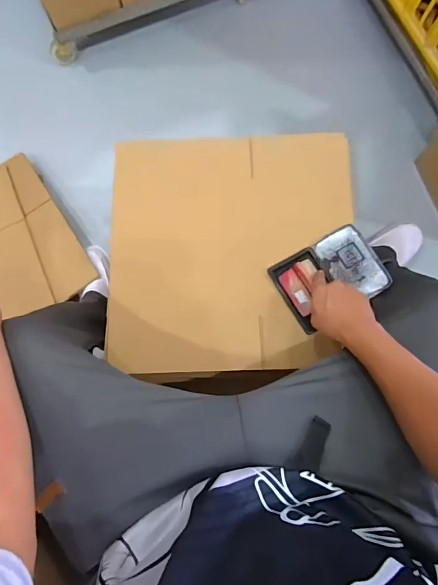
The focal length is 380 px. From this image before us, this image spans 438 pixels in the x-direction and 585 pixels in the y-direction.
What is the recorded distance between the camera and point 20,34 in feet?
5.33

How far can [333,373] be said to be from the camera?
54.0 cm

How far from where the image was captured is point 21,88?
5.652ft

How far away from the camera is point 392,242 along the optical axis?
3.495 ft

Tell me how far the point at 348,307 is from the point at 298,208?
268mm

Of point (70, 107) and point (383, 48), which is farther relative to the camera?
point (70, 107)

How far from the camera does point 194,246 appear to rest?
0.73 m

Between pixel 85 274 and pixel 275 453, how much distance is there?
2.327 ft

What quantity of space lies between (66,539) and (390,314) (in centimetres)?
53.8

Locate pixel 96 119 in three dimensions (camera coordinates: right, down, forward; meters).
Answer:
(-0.596, -0.844, 1.843)

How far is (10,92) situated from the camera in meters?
1.72

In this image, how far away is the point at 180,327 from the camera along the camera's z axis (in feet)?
2.26

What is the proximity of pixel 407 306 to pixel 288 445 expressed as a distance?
28.3cm

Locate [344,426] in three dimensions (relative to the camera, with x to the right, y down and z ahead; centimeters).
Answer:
(16.3, 17.4, 49.2)

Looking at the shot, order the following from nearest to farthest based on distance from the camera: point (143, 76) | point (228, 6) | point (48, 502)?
point (48, 502) < point (228, 6) < point (143, 76)

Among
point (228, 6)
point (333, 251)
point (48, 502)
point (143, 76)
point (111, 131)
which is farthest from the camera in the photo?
point (111, 131)

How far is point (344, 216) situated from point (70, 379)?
22.07 inches

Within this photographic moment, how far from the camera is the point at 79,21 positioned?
3.575ft

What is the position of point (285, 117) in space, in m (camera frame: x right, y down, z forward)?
(0.231, -0.608, 1.316)

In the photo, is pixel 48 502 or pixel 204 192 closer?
pixel 48 502

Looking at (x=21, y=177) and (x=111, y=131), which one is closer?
(x=21, y=177)

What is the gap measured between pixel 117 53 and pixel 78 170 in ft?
1.96

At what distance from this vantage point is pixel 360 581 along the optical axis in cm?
31.6
